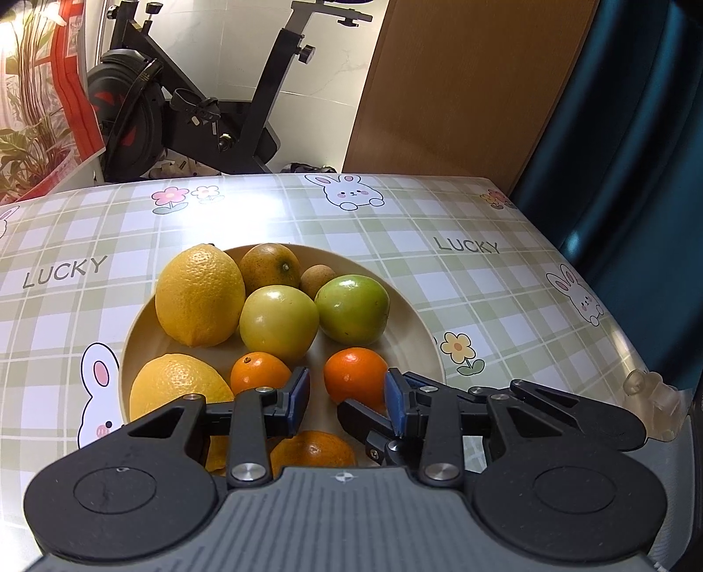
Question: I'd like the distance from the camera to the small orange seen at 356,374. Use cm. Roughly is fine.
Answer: 16 centimeters

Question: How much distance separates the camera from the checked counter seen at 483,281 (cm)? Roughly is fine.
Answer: 31 centimeters

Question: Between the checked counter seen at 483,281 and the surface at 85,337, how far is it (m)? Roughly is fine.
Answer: 0.35 meters

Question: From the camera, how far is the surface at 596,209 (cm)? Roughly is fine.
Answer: 39 centimeters

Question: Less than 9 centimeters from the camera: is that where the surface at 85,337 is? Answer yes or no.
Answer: no

